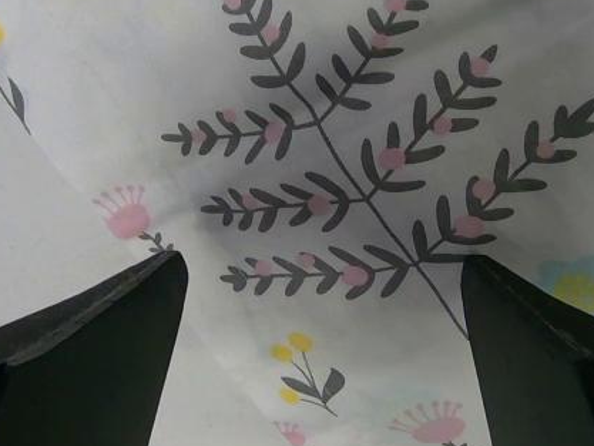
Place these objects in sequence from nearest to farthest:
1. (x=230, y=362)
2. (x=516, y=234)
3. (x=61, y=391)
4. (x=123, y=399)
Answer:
1. (x=61, y=391)
2. (x=123, y=399)
3. (x=516, y=234)
4. (x=230, y=362)

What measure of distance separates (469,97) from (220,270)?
0.293ft

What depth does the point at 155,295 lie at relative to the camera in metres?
0.13

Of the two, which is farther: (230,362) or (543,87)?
(230,362)

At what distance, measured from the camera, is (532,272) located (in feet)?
0.46

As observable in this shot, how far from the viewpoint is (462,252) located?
5.67 inches

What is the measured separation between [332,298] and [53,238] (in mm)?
92

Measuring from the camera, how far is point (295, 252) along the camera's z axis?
0.520 ft

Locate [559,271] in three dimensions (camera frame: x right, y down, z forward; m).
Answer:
(0.067, 0.013, 0.139)

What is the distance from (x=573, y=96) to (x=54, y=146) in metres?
0.14

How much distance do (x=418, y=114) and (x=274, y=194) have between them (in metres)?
0.04

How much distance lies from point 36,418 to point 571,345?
0.08 meters

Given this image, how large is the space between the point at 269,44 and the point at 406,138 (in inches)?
1.54

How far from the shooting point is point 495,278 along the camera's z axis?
11.8cm

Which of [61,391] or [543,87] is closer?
[61,391]

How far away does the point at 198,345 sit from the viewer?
191 millimetres

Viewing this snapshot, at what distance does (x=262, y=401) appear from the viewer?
0.644 feet

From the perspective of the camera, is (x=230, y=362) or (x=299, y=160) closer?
(x=299, y=160)

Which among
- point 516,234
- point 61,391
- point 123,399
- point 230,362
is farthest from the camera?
point 230,362

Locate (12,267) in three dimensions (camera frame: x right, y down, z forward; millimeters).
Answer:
(-96, 15, 197)

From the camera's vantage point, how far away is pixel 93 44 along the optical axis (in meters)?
0.14

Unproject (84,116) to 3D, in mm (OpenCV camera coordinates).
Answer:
(-58, -29, 156)

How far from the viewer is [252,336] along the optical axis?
0.595 ft
